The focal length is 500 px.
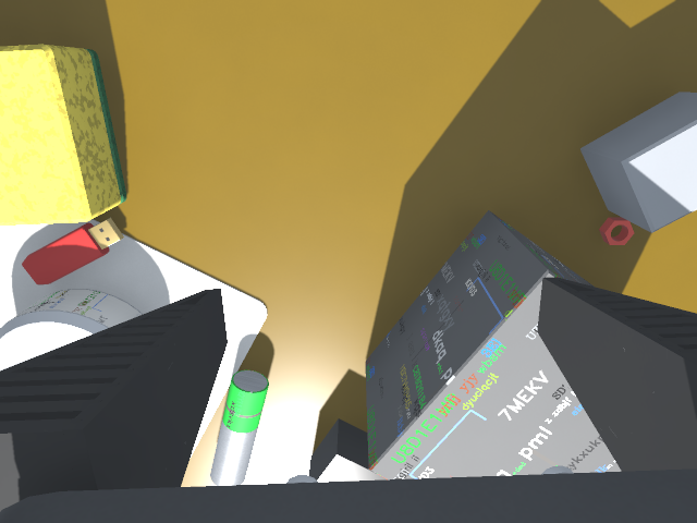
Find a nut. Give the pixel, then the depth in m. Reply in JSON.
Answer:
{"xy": [623, 233], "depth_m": 0.255}

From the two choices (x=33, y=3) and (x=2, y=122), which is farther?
(x=33, y=3)

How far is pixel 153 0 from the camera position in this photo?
0.22m

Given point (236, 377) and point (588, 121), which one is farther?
point (236, 377)

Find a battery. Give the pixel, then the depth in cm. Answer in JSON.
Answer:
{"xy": [239, 427], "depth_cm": 27.7}

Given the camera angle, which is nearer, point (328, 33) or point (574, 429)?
point (574, 429)

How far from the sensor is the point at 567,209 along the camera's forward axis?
9.99 inches

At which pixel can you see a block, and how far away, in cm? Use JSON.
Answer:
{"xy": [649, 163], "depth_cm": 20.3}

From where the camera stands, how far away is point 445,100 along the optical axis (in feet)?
0.78

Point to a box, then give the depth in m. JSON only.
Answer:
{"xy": [478, 373], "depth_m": 0.189}

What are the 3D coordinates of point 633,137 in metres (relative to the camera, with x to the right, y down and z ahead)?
(0.125, -0.054, 0.218)

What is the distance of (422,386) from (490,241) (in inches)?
2.91

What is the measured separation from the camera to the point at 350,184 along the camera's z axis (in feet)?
0.82

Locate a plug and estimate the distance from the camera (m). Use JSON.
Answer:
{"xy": [71, 252], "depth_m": 0.254}

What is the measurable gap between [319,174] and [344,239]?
0.118 ft

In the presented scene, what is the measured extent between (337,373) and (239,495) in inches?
9.13

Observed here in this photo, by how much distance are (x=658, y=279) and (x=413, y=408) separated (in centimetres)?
16.1

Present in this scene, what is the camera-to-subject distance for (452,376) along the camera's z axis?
19.1 centimetres

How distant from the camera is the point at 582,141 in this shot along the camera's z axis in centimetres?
24.2

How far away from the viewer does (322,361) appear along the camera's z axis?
0.29 m

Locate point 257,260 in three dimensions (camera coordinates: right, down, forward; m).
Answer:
(-0.049, 0.000, 0.266)

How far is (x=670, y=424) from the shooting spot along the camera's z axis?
0.09m
